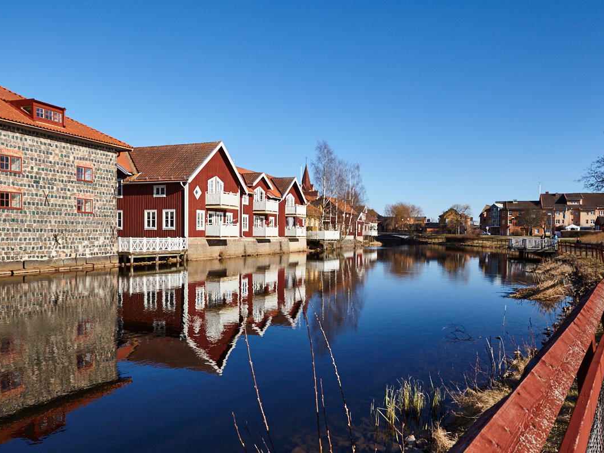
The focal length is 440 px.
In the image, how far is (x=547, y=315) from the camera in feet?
44.8

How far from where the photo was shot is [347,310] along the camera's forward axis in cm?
1459

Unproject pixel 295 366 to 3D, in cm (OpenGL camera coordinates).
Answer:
(-12, -273, -854)

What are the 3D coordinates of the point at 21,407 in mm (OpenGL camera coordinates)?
(-3995, -2584, -6339)

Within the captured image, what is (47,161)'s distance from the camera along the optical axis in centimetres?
2417

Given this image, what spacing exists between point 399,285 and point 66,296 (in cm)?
1441

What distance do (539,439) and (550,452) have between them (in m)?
3.52

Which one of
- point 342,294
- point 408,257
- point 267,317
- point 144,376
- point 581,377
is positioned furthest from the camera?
point 408,257

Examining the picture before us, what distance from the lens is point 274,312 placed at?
44.4 feet

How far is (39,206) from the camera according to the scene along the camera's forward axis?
23592mm

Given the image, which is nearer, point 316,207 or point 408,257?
point 408,257

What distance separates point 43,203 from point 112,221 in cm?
473

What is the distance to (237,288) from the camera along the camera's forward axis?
1837 centimetres

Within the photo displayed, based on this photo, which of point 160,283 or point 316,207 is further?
point 316,207

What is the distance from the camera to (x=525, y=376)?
171 cm

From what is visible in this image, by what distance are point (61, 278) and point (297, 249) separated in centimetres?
3010

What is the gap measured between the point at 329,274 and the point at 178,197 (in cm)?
1408

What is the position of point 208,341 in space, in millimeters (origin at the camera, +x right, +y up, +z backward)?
(-2150, -2645, -10138)

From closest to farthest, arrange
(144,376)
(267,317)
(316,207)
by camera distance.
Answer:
(144,376) < (267,317) < (316,207)

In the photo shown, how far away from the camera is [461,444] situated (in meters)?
1.27

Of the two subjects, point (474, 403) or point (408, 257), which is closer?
point (474, 403)

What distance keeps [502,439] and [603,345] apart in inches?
60.3

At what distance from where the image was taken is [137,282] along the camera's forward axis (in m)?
19.9
